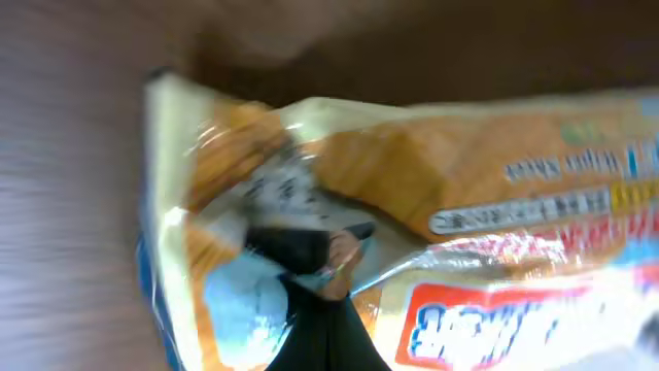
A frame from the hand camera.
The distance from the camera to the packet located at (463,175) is 9.8 cm.
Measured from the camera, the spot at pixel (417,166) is 9.5 cm away.
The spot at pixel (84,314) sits 9.4 cm from the camera.
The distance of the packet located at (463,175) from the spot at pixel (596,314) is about 7.1 cm.
